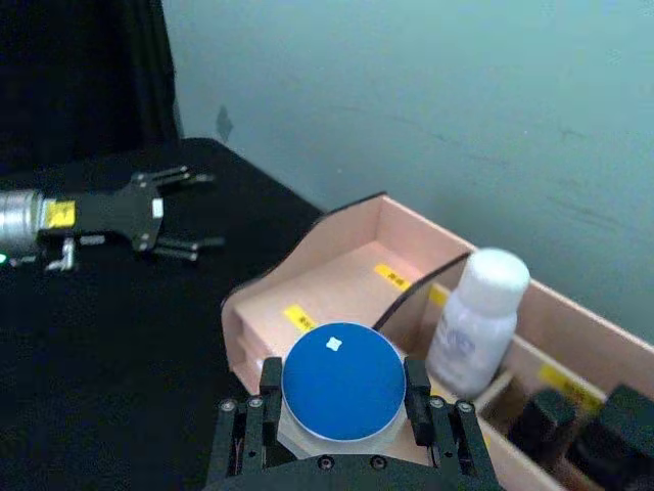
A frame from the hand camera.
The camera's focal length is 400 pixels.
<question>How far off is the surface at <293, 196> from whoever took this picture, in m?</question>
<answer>It's 0.675 m away.</answer>
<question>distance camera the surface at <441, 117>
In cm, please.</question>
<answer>42.3 cm from the camera.</answer>
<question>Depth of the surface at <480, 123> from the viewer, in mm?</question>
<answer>393 mm, roughly.</answer>
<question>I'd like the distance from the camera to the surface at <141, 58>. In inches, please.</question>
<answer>Close to 32.8 in.</answer>
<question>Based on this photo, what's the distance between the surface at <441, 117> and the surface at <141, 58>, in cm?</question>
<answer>Looks like 70.0 cm.</answer>
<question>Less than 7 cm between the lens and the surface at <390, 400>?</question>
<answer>No</answer>
